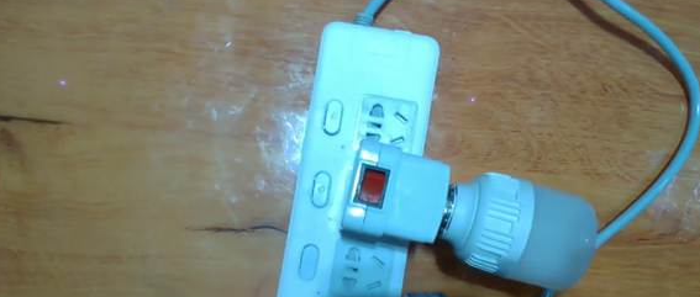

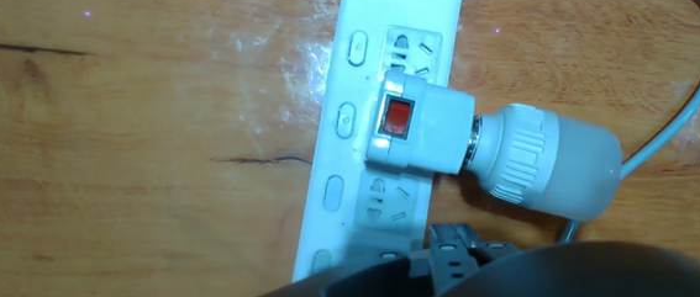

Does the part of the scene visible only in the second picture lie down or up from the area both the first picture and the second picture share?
down
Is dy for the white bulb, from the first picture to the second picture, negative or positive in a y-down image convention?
negative
